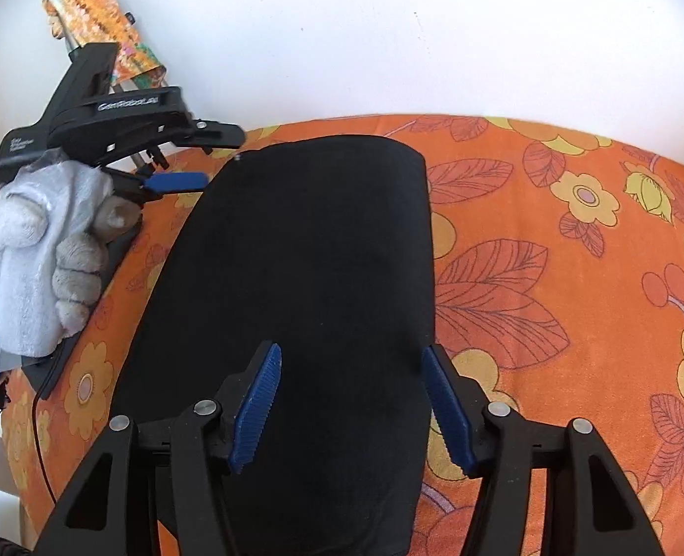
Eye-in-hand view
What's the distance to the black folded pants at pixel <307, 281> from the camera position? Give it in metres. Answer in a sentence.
From where the picture was taken, the black folded pants at pixel <307, 281> is about 0.156 m away.

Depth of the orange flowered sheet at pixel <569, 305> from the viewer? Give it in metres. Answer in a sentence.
Looking through the camera, the orange flowered sheet at pixel <569, 305> is about 0.143 m away.

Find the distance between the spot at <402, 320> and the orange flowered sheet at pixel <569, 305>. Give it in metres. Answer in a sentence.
The vector from the spot at <402, 320> to the orange flowered sheet at pixel <569, 305> has a length of 0.107 m.

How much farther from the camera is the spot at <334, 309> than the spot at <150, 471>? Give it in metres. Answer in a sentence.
Seen from the camera, the spot at <334, 309> lies further off than the spot at <150, 471> by about 0.084 m.

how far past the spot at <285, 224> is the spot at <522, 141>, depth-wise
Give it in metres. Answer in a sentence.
With the spot at <285, 224> set to zero depth, the spot at <522, 141> sits at 0.053 m.

